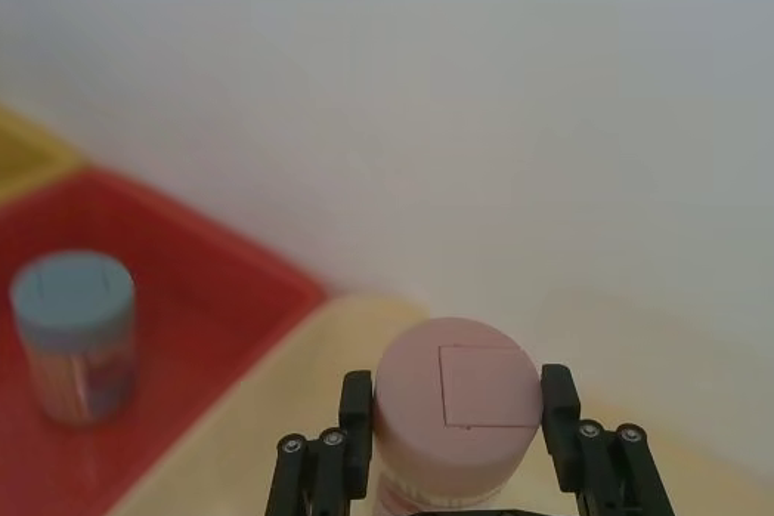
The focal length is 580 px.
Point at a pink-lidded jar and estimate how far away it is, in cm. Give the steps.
Position in the image: (451, 388)
Opposite edges: (375, 418), (539, 420)
Span in pixels = sqrt((539 - 375)**2 + (420 - 418)**2) = 164 px
Actual span ~ 4.4 cm
Distance = focal length * actual span / span in pixels = 580 * 4.4 / 164 = 15.6 cm
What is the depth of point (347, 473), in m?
0.140
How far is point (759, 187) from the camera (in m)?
0.234
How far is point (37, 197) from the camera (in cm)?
32.0
